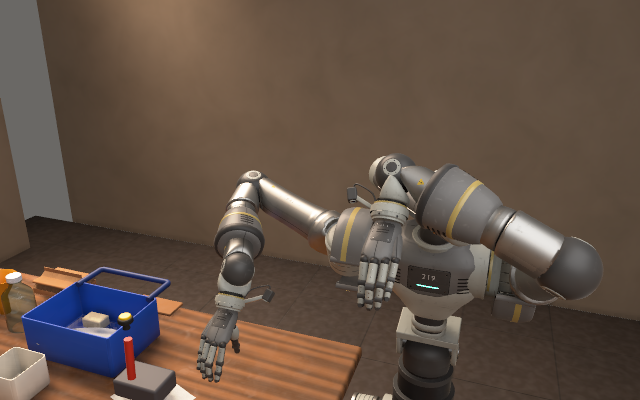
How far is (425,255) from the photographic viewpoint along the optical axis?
1.111 meters

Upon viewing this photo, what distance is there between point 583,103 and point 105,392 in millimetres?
2674

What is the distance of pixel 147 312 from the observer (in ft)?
5.023

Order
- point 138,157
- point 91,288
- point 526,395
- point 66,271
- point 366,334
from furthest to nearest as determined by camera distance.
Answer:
point 138,157 > point 366,334 > point 526,395 > point 66,271 > point 91,288

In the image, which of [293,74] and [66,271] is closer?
[66,271]

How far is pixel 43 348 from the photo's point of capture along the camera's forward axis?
58.16 inches

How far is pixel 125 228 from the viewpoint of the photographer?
420.9 cm

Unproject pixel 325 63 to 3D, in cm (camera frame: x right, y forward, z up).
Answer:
(3.4, 322.6, 84.2)

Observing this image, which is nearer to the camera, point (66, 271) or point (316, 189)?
point (66, 271)

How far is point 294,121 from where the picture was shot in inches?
134.69

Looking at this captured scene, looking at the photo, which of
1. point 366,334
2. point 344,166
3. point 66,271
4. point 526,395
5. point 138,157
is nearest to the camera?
point 66,271

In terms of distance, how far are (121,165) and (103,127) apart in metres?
0.310

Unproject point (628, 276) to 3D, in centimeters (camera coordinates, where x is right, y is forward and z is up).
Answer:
(180.2, 305.5, -44.7)

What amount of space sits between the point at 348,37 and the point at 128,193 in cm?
212.7

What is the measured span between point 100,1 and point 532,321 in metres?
3.502

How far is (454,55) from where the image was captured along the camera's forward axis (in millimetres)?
2967

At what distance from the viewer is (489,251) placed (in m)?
1.098

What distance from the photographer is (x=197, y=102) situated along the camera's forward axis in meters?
3.611

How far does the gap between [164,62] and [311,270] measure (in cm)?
175.6

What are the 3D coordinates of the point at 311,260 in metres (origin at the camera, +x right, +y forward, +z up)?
(-0.061, 3.733, -0.432)

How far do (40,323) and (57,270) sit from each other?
367mm

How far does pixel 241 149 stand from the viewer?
3.620 metres

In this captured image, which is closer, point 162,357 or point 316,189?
point 162,357
